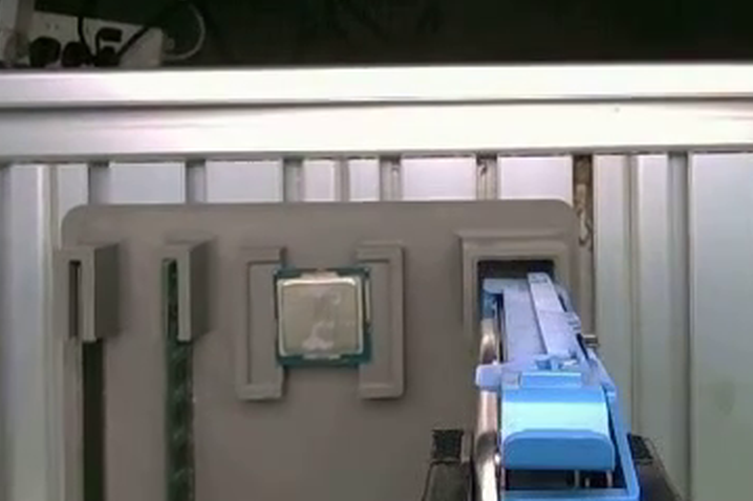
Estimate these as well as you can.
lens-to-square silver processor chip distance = 322 millimetres
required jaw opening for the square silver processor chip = 35 millimetres
